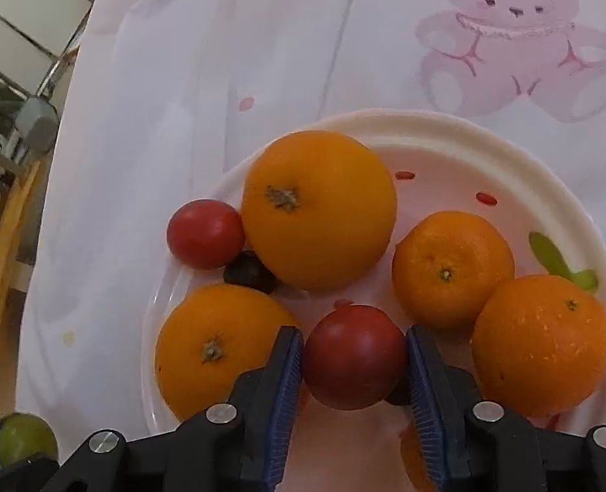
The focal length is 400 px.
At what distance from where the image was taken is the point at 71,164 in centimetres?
26.1

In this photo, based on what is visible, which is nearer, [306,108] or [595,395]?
[595,395]

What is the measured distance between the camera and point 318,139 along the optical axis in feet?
0.469

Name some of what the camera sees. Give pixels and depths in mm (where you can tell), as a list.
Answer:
- mandarin (542,343): 92 mm
- dark red fruit (355,357): 110 mm
- green fruit (25,438)
- plate (538,167): 127 mm

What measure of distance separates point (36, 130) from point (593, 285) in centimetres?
192.4

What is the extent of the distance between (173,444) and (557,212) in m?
0.138

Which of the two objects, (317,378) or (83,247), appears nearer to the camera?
(317,378)

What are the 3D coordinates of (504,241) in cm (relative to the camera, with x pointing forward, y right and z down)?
(12.7, 6.9, -0.1)

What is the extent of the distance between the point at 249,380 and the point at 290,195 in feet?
0.209

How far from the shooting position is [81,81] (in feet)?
0.989

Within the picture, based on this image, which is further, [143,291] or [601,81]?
[143,291]

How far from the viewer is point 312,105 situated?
0.657ft

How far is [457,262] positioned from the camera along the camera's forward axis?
0.124 metres

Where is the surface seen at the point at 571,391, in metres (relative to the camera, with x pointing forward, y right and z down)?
(0.089, 0.073, 0.042)

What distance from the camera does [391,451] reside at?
0.457ft

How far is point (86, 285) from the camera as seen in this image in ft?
0.709

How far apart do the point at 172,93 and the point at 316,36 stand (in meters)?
0.104

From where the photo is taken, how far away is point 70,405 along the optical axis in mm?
195
